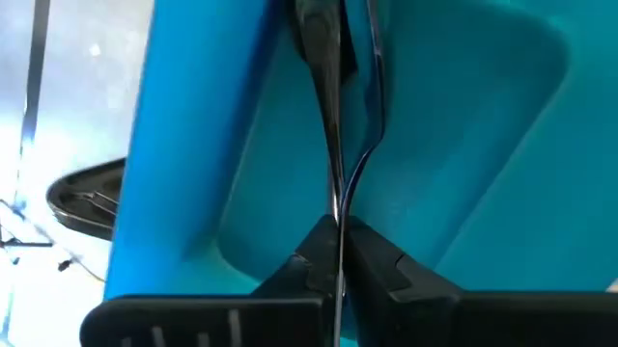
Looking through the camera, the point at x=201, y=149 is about 127 mm away.
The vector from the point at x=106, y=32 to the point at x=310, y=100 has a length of 128 mm.
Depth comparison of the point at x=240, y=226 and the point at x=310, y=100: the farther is the point at x=240, y=226.
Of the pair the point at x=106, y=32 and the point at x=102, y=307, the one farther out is the point at x=106, y=32.
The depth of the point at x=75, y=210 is 157 mm.
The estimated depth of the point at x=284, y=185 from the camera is 152 mm.
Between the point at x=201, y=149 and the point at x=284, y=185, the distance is 43 mm.
